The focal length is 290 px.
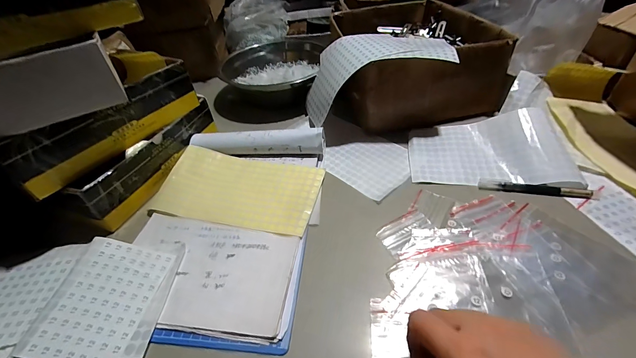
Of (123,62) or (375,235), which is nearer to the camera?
(375,235)

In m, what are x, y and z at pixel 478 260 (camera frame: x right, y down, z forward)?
(0.175, 0.089, 0.318)

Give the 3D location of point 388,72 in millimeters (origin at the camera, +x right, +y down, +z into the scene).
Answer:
(106, -160, 441)

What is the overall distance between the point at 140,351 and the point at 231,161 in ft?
0.873

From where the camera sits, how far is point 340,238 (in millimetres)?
362

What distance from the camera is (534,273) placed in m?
0.302

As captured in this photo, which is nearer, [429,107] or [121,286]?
[121,286]

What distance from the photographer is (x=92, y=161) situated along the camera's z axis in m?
0.370

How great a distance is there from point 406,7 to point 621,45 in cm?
38.7

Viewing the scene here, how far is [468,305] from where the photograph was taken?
0.286 m

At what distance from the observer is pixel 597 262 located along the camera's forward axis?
30.7cm

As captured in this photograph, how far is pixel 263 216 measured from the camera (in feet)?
1.262

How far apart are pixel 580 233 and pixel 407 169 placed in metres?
0.209

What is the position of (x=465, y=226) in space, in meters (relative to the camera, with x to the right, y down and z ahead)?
(0.178, 0.057, 0.352)

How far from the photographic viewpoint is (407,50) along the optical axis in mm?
440

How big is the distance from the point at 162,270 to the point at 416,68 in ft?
1.456

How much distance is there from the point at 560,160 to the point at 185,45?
0.759 metres

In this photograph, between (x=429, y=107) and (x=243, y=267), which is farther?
(x=429, y=107)

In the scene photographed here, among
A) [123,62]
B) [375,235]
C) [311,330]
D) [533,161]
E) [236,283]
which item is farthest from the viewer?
[123,62]

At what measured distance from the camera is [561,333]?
0.261 metres

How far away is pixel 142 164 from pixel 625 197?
63.4 cm

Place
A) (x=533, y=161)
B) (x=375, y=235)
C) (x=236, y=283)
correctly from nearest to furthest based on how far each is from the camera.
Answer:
(x=236, y=283) → (x=375, y=235) → (x=533, y=161)

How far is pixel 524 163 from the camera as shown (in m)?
0.399
